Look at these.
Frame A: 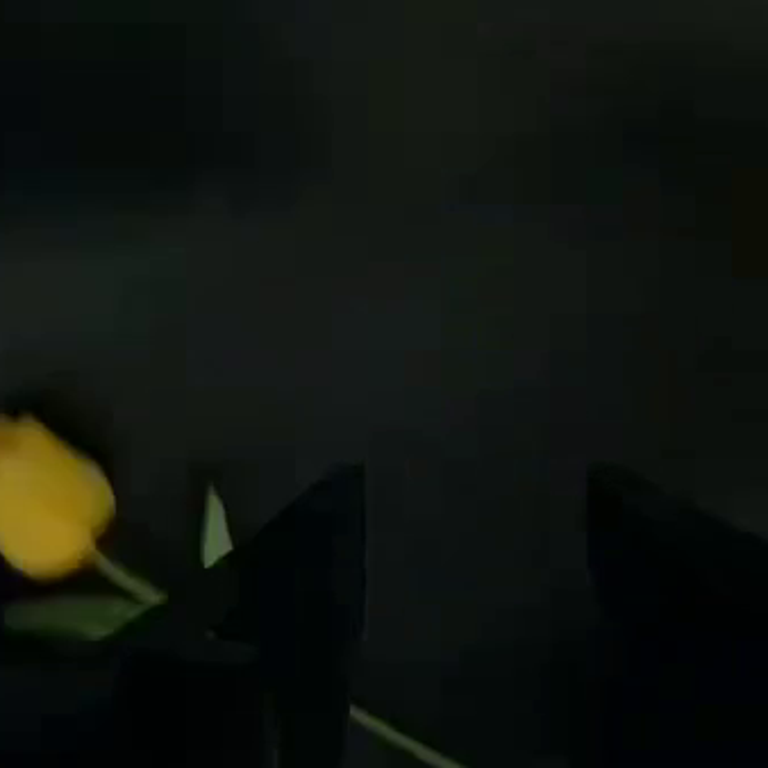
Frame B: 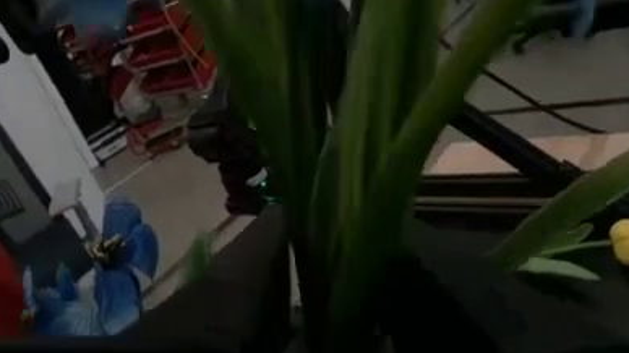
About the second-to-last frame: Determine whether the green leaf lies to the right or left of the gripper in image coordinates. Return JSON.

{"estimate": "left"}

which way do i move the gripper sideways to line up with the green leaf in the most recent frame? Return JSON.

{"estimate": "right"}

